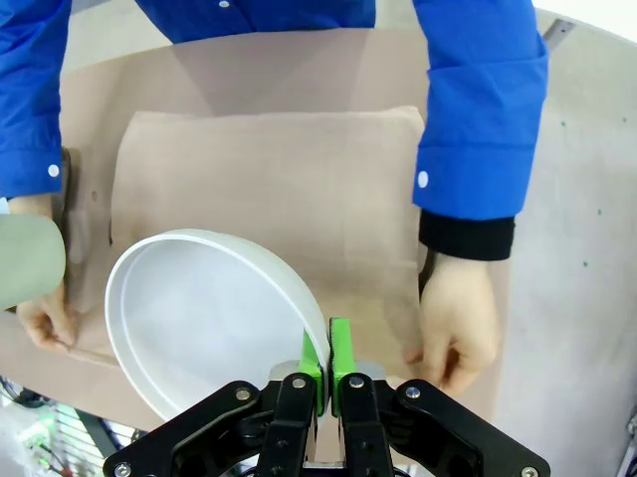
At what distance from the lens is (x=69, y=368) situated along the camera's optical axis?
475 mm

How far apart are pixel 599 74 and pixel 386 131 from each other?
5.153ft

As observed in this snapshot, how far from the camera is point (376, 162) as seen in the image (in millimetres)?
424

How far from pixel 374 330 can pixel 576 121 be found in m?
1.422

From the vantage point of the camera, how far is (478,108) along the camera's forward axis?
24.4cm

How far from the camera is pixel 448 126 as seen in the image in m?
0.261

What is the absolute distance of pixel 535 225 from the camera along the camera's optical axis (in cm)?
121.9

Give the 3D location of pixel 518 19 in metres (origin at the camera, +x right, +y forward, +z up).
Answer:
(0.147, 0.208, 0.172)

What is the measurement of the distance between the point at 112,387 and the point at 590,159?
1.717 m

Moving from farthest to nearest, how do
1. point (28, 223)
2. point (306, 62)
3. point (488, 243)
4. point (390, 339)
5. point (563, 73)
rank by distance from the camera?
point (563, 73) → point (306, 62) → point (390, 339) → point (488, 243) → point (28, 223)

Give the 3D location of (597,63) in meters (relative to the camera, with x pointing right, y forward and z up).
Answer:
(1.288, 1.187, 0.860)

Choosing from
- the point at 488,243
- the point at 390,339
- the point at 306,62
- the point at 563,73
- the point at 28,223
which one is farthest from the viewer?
the point at 563,73

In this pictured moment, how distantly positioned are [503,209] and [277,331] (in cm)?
20.4

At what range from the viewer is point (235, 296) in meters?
0.170

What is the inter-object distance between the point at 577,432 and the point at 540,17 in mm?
1915

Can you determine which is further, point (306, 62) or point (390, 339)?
point (306, 62)

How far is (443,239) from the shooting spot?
0.951 ft

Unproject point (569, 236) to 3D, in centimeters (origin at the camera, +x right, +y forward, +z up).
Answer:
(97.5, 120.4, 3.9)

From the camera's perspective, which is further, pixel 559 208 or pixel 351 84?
pixel 559 208

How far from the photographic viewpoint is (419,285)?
40.8 centimetres

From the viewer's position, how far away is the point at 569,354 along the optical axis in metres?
1.198

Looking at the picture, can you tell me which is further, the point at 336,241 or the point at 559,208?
the point at 559,208

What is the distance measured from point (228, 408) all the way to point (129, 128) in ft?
1.592
